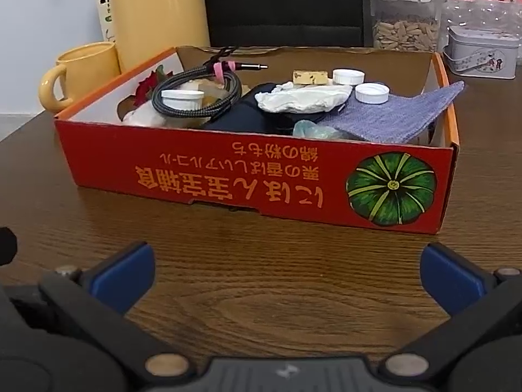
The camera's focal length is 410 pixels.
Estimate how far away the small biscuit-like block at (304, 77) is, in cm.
37.6
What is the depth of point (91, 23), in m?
0.817
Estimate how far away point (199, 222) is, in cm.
30.2
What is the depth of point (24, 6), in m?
0.831
